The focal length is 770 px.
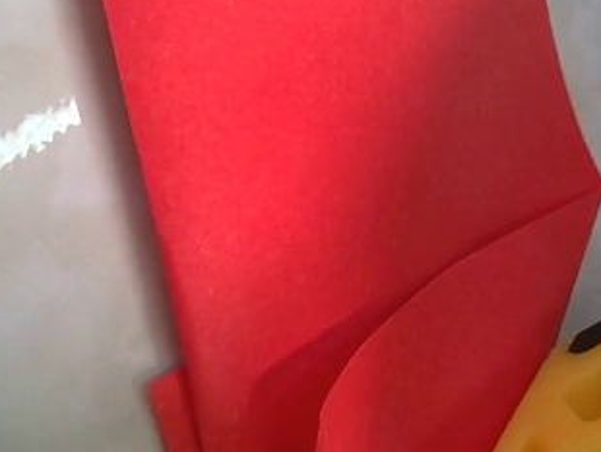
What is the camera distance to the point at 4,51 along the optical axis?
7.9 centimetres

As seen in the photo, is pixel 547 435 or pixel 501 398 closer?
pixel 547 435

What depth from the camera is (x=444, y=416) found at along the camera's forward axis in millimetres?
117

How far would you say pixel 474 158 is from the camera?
133 mm

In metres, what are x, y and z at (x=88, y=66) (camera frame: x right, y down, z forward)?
(-0.024, -0.018, 0.085)

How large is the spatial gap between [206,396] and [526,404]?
1.97 inches

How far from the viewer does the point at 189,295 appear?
9.0cm

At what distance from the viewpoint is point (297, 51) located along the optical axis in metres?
0.105

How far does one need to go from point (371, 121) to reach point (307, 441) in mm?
47

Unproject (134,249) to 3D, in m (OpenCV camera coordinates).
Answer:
(-0.019, 0.003, 0.087)

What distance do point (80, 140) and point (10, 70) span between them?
0.010 meters

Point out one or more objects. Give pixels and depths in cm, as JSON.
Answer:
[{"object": "flat sheet", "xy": [318, 61], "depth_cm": 10.8}]

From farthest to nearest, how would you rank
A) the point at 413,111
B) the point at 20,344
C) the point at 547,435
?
the point at 413,111, the point at 547,435, the point at 20,344

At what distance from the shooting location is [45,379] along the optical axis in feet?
0.260

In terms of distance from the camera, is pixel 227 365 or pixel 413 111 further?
pixel 413 111

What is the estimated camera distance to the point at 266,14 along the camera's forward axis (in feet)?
0.333

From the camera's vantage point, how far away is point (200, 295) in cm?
9.2

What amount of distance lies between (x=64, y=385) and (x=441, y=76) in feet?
0.259
